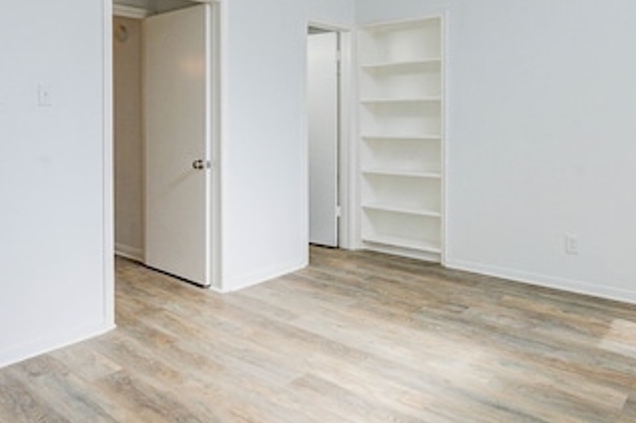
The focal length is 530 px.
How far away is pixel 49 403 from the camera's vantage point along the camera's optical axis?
2.34m

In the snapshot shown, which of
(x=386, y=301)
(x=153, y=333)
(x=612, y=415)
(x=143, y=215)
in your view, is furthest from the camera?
(x=143, y=215)

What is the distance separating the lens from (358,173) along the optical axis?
16.1 feet

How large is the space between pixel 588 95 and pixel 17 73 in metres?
3.53

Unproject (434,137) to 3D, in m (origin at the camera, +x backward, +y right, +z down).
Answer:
(-4.43, 0.95, -0.64)

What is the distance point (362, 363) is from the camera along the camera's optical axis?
2.75 metres

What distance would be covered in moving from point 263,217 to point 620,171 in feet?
8.07

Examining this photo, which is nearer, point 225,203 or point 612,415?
point 612,415

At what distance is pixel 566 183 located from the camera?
3.84 meters

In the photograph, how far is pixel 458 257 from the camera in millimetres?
4424

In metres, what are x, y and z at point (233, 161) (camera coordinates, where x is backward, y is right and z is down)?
(-3.71, -0.60, -0.37)

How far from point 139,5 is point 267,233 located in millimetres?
2000

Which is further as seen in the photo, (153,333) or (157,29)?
(157,29)

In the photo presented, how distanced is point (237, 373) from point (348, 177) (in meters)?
2.65

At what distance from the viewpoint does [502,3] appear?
3890 mm

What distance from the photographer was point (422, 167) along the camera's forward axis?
478cm

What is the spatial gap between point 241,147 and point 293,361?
5.33 ft

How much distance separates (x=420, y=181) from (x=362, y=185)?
0.53 metres

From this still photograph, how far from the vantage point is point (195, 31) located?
358 centimetres

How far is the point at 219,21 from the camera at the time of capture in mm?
3477

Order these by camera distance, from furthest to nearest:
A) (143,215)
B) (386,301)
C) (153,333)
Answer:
(143,215) > (386,301) > (153,333)

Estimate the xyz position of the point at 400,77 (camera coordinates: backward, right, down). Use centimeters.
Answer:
(-482, 74, -125)

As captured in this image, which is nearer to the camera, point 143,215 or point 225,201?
point 225,201
